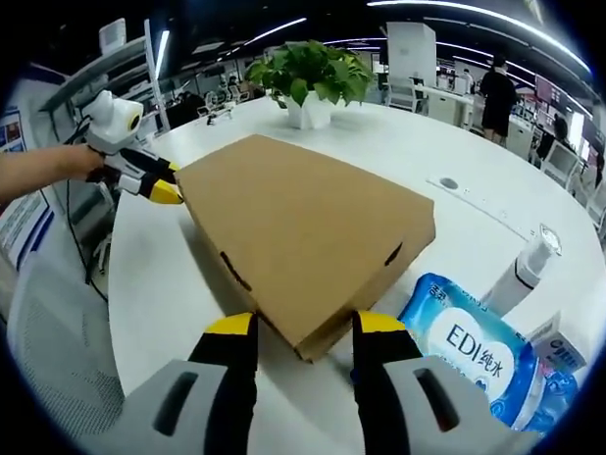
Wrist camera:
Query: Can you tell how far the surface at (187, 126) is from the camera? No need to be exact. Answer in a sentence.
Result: It's about 43 inches away.
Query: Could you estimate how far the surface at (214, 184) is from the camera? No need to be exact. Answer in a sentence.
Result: It's roughly 8 inches from the lens.
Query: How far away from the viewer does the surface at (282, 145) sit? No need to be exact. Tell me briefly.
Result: Maybe 10 inches.
